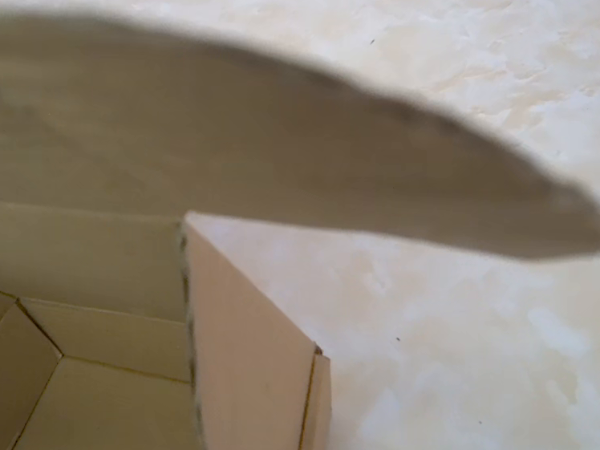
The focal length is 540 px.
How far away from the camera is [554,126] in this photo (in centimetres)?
33.6

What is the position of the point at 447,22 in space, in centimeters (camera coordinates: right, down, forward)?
(10.0, -13.5, 40.0)

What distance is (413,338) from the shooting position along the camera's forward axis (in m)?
0.266

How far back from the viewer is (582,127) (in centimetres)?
33.3

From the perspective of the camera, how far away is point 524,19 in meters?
0.394

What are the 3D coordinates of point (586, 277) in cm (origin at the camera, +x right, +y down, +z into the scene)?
(13.1, 2.3, 27.9)

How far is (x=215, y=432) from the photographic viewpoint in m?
0.094

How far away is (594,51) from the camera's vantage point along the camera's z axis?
1.211 feet

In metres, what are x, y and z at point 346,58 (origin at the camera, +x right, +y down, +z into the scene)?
(0.029, -0.110, 0.388)

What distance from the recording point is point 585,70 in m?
0.360

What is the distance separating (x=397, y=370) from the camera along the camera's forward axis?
25.8 centimetres

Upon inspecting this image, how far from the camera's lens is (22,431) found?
235mm
